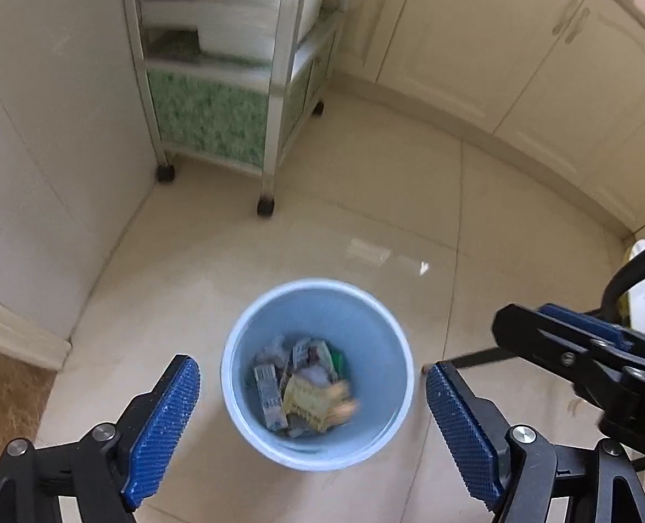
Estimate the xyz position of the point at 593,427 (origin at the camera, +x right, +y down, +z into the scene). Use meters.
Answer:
(0.868, 0.515, 0.755)

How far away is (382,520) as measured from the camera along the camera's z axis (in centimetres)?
59.1

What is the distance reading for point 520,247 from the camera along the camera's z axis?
3.195 ft

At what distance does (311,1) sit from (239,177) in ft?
1.679

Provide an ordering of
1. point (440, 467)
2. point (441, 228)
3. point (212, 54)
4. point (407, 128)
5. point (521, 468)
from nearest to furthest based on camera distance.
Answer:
1. point (521, 468)
2. point (212, 54)
3. point (440, 467)
4. point (441, 228)
5. point (407, 128)

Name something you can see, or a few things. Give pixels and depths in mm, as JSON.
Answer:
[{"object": "tiled floor", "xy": [503, 218], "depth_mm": 1013}, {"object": "pale blue bin", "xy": [317, 375], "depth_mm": 586}]

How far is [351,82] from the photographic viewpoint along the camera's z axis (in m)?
1.072

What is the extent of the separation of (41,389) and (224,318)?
502 millimetres

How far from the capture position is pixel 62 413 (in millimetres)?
572

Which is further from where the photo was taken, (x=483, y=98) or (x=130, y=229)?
(x=483, y=98)

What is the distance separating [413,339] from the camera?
2.578 feet

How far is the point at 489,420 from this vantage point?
8.0 cm

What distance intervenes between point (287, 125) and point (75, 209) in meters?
0.513

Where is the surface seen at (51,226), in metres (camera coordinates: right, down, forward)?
(-0.511, -0.071, 0.511)

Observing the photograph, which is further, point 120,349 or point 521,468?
point 120,349

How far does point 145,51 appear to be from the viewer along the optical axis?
0.556 m

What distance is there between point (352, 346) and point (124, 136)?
2.148 feet

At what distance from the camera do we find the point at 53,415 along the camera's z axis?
0.563 m
